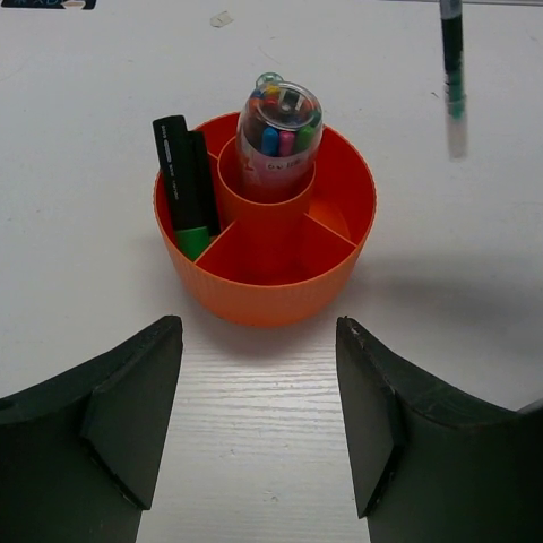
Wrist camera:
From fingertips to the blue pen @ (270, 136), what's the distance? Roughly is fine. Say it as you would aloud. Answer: thirteen centimetres
